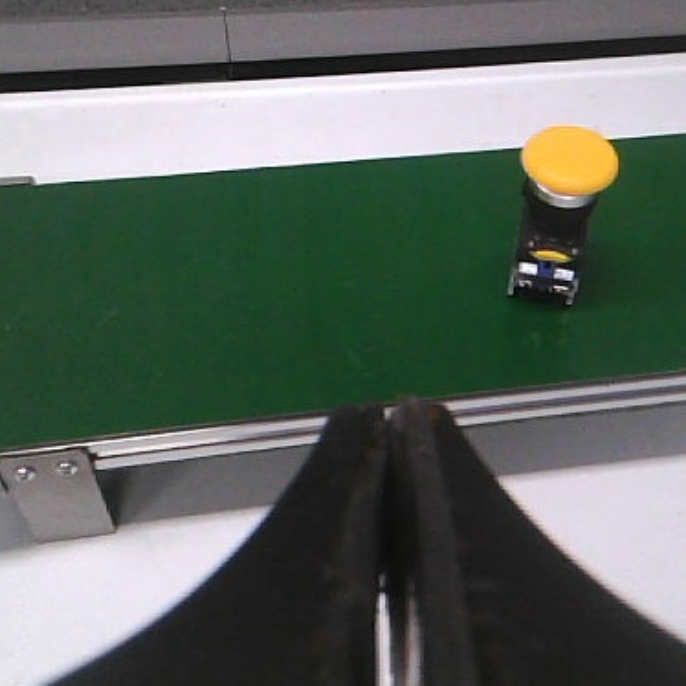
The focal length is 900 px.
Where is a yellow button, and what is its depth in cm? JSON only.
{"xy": [571, 160], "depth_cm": 34.6}
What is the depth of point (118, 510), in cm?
40.0
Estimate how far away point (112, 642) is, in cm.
35.5
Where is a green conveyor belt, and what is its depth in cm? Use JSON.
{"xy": [15, 316], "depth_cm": 38.4}
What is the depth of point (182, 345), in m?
0.377
